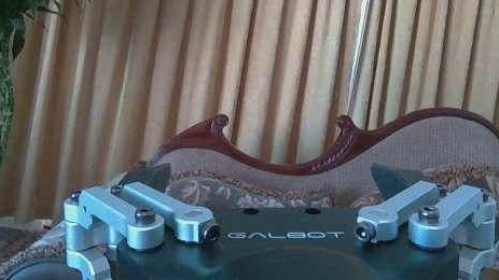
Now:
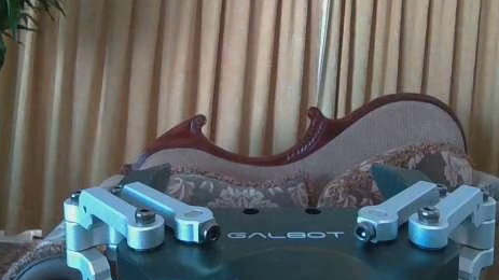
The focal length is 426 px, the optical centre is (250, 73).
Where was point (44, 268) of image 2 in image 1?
[39, 269]
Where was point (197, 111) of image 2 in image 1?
[220, 111]
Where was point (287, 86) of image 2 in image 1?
[316, 91]
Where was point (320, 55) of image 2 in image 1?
[355, 61]
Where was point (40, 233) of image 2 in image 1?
[50, 223]
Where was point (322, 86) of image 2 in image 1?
[355, 95]
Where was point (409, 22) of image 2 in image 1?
[453, 31]
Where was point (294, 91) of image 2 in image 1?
[324, 97]
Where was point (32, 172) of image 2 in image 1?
[47, 161]
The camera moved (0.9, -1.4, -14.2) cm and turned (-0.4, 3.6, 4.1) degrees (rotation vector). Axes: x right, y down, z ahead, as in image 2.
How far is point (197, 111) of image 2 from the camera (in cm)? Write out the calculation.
Same point in image 1: (220, 111)
Lens distortion: small
Without the rotation = (220, 111) rotated by (0.4, -3.6, -4.1) degrees = (196, 111)
Shift in x = 196 − 197 = -1 px, too small to triangulate
Depth by eye ≈ 256.4 cm
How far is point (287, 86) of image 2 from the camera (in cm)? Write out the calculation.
Same point in image 1: (316, 91)
Lens distortion: small
Without the rotation = (316, 91) rotated by (0.4, -3.6, -4.1) degrees = (290, 84)
Shift in x = 290 − 287 = 3 px, too small to triangulate
Depth by eye ≈ 262.1 cm
